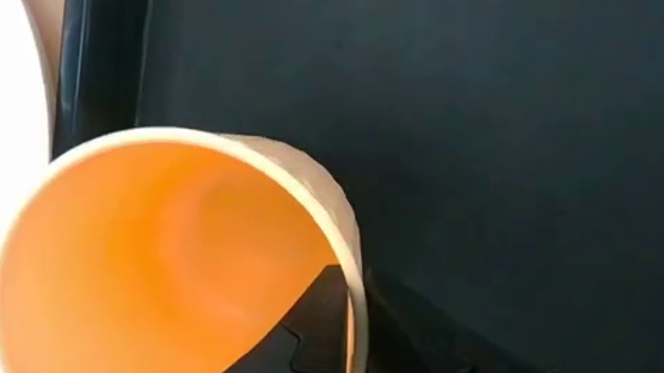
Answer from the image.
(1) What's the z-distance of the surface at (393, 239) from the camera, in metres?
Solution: 0.195 metres
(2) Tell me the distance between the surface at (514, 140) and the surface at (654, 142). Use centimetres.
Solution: 5.5 centimetres
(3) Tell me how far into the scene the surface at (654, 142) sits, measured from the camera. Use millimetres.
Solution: 187 millimetres
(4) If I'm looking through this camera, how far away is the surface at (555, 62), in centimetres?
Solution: 18.6 centimetres
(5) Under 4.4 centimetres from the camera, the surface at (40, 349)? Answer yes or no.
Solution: No
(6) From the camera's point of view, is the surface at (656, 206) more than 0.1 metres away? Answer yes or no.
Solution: Yes
